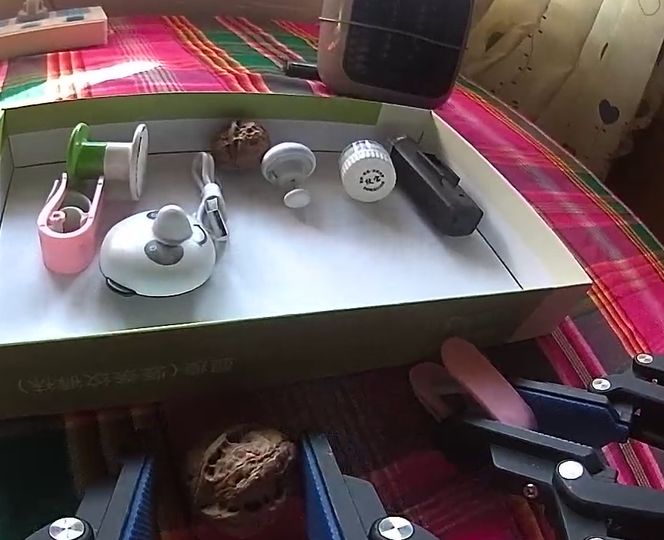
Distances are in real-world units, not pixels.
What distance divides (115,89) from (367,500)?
294mm

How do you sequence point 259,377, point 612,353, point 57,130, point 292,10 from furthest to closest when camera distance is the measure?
point 292,10 > point 612,353 > point 57,130 > point 259,377

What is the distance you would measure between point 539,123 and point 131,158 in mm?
785

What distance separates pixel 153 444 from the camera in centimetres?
11.7

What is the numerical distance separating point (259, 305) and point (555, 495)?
11.8 cm

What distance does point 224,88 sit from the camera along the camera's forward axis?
309mm

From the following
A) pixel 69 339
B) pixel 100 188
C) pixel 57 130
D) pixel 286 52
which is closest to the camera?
pixel 69 339

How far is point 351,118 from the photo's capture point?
254 mm

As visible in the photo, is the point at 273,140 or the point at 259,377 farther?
the point at 273,140

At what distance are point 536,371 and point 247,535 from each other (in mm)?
142

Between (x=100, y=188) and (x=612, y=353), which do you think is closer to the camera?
(x=100, y=188)

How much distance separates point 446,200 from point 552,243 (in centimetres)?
5.7

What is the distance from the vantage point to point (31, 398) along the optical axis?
10.0 cm

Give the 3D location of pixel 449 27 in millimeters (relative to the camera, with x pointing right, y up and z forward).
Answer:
(99, 186, 314)

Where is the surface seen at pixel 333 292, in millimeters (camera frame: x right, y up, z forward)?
(1, -9, 181)

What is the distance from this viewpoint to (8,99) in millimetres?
241

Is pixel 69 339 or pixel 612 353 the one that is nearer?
pixel 69 339

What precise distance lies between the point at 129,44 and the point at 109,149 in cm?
26.3

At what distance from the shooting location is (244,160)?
0.684 ft

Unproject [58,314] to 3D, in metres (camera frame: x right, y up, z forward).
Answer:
(-0.091, -0.014, 0.135)

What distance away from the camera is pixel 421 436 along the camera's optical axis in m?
0.15

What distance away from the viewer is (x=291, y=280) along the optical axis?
178 mm

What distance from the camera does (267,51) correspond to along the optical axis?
40.4 centimetres
